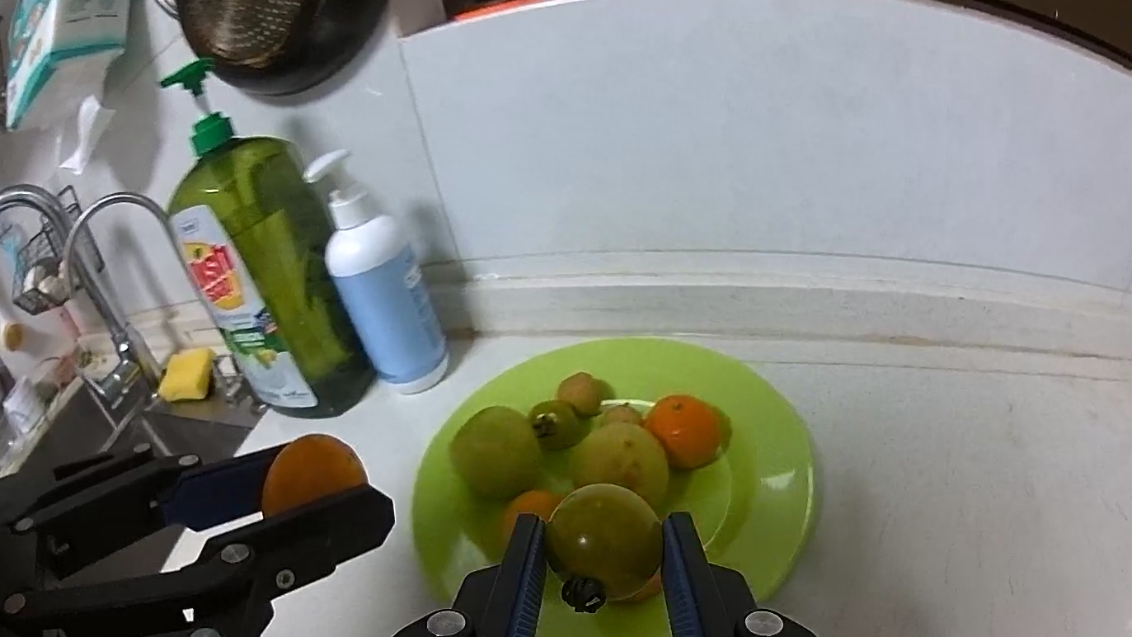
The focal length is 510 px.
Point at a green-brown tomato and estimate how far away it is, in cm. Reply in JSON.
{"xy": [604, 539], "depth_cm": 11.0}
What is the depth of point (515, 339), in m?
0.407
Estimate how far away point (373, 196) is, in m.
0.362
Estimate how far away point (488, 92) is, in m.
0.292
